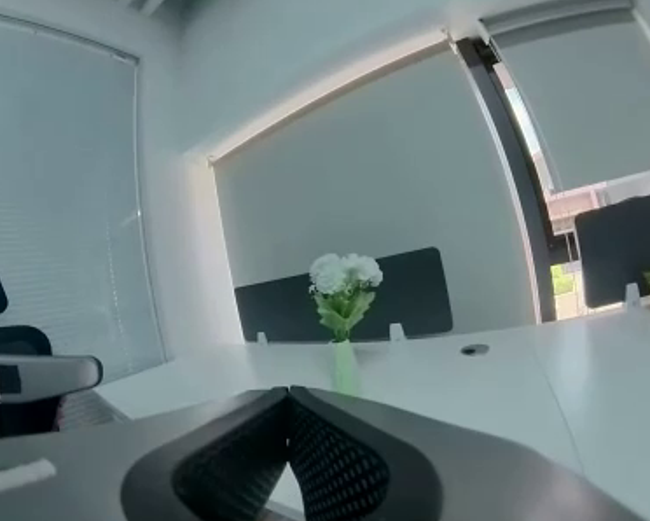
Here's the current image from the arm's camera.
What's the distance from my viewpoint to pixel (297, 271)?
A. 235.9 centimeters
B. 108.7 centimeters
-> B
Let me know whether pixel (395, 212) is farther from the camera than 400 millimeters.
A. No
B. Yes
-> B
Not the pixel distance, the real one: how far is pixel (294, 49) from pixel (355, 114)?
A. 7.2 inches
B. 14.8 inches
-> B
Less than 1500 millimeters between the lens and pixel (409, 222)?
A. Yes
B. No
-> A
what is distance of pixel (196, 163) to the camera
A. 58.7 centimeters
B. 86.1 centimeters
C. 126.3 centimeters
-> C
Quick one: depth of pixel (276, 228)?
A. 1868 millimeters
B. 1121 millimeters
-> B
